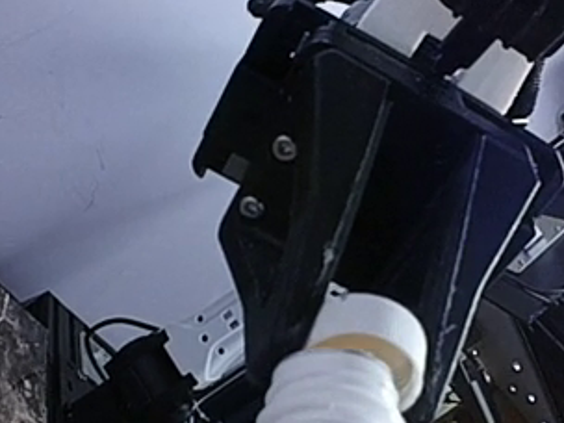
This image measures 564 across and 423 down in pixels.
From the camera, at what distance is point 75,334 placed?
0.754 meters

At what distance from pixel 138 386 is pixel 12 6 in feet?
1.323

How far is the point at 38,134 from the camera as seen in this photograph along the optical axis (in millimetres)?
673

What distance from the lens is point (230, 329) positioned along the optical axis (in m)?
0.547

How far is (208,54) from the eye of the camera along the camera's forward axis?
0.692 m

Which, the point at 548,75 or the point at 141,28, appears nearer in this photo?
the point at 141,28

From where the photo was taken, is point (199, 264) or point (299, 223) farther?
point (199, 264)

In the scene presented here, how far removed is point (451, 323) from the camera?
0.127 m

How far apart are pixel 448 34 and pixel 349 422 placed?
11.2 cm

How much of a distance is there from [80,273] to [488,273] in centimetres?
69.7

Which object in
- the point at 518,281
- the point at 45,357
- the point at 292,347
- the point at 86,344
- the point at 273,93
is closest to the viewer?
the point at 292,347

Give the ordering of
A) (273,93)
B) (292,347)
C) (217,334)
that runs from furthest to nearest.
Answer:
1. (217,334)
2. (273,93)
3. (292,347)

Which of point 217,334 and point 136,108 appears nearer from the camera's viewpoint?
point 217,334

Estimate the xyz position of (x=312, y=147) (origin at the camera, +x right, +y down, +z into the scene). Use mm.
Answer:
(7, -14, 141)

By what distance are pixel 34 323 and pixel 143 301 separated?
168 mm

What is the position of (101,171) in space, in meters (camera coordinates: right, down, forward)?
(-0.209, -0.046, 0.715)

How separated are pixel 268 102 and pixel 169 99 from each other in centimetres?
54.0

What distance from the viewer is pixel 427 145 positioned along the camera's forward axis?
16.7cm

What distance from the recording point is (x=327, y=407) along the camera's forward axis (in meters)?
0.098

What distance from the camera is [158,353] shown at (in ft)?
1.817

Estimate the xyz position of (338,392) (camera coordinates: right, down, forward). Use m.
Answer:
(0.009, 0.029, 0.100)

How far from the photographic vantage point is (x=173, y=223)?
77.4 centimetres

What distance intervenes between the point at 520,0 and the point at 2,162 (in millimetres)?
653
